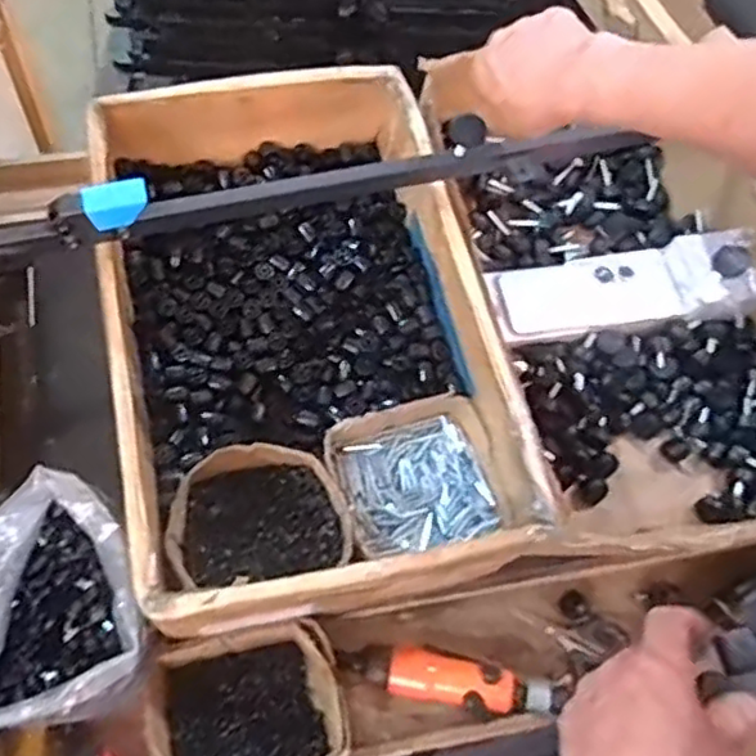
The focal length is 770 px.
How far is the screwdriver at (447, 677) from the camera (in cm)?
72.7
